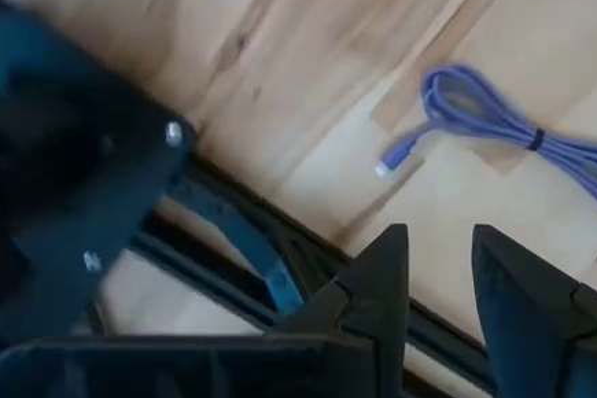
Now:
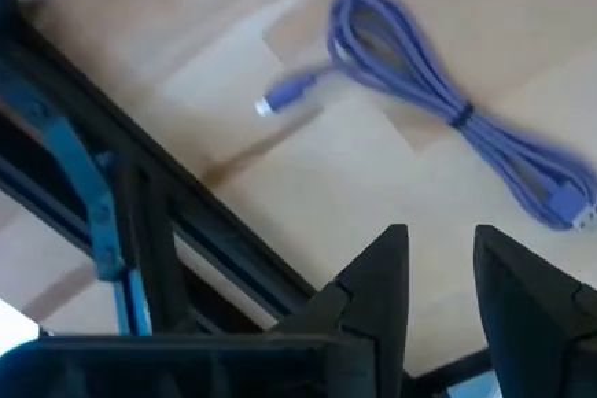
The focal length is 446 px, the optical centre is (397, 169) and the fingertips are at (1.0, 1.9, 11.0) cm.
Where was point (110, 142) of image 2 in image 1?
[267, 224]
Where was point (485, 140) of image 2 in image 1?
[559, 154]
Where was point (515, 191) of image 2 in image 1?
[590, 188]
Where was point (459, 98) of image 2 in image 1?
[531, 126]
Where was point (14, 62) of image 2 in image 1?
[196, 178]
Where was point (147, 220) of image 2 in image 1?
[317, 279]
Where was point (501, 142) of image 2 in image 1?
[572, 152]
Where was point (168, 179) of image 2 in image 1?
[311, 246]
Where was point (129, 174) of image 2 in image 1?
[288, 247]
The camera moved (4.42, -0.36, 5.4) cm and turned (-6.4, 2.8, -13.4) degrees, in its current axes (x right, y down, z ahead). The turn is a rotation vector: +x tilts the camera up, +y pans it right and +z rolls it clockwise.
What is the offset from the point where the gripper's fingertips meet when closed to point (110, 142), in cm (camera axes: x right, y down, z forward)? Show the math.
Same point in image 1: (267, 224)
Lens distortion: small
Without the rotation = (267, 224) rotated by (6.4, -2.8, 13.4) degrees = (240, 140)
Disparity in x = 240 - 110 = 130 px
Pixels from centre = 240 - 397 = -157 px
Depth = (focal length * move right - pixels from centre * move ahead) / disparity = (446 * 4.42 - (-157) * 5.4) / 130 = (1971.32 - (-847.8)) / 130 = 2819.12 / 130 = 21.7 cm
Right of the camera ≈ -14.1 cm
Down from the camera ≈ -1.4 cm
From the fingertips = (right, down, depth) - fingertips = (-14.1, -1.4, 21.7) - (1.0, 1.9, 11.0) = (-15.1, -3.3, 10.7) cm
Would closing now pinch that exact spot? no
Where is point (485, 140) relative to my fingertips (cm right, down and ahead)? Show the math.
Same point in image 1: (559, 154)
Lens distortion: small
Without the rotation = (559, 154) rotated by (6.4, -2.8, 13.4) degrees = (541, 140)
Disparity in x = 541 - 485 = 56 px
Pixels from centre = 541 - 397 = 144 px
Depth = (focal length * move right - pixels from centre * move ahead) / disparity = (446 * 4.42 - 144 * 5.4) / 56 = (1971.32 - 777.6) / 56 = 1193.72 / 56 = 21.3 cm
Right of the camera = (x - centre x) * depth / focal length = (485 - 397) * 21.3 / 446 = 4.2 cm
Down from the camera = (y - centre y) * depth / focal length = (140 - 169) * 21.3 / 446 = -1.4 cm
From the fingertips = (right, down, depth) - fingertips = (4.2, -1.4, 21.3) - (1.0, 1.9, 11.0) = (3.2, -3.3, 10.3) cm
Would closing now pinch that exact spot? no
